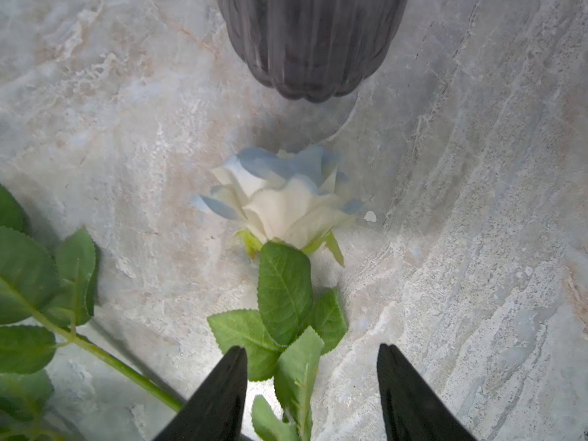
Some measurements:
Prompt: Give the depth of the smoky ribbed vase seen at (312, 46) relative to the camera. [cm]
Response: About 12.1 cm.

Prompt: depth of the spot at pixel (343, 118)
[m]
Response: About 0.163 m.

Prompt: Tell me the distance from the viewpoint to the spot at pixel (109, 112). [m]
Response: About 0.158 m.

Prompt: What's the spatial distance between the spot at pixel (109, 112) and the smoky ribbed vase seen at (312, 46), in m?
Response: About 0.129 m.

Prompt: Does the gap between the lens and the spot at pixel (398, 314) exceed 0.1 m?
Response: Yes.

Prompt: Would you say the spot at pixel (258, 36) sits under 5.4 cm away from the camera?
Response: No.

